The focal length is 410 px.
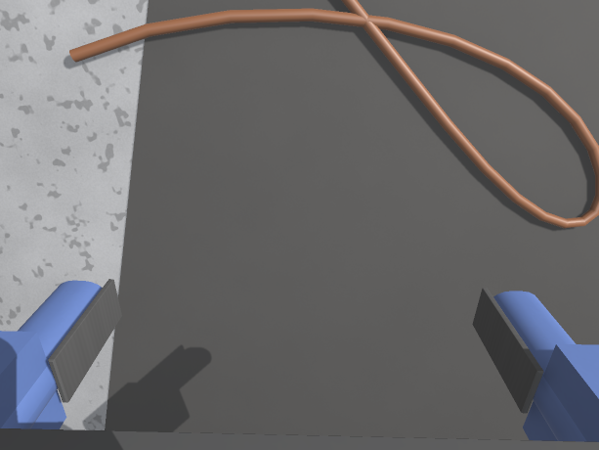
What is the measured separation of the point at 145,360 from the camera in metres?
0.20

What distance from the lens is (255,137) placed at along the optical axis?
0.585 ft

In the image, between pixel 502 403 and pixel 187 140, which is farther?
pixel 502 403

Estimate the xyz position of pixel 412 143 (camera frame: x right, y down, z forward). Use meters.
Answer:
(0.052, -0.037, 0.185)

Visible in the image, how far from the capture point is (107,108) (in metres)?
0.17

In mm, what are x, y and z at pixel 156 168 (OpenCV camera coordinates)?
(-62, -25, 178)

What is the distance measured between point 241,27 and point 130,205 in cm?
9.0

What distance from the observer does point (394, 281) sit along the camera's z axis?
0.20 meters

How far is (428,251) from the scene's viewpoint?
0.649 feet

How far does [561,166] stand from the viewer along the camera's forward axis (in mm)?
193

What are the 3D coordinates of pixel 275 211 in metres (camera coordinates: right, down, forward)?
(-0.011, -0.006, 0.187)

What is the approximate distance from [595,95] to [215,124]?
174 mm

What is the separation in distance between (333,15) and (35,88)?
0.13 meters

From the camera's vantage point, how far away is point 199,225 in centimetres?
18.5

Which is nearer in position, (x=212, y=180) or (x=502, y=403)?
(x=212, y=180)

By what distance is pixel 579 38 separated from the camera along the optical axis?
0.18 metres

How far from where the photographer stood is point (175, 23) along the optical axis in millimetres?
161

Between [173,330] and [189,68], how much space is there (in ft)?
0.39

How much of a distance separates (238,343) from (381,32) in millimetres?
156

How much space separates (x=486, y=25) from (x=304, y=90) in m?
0.08
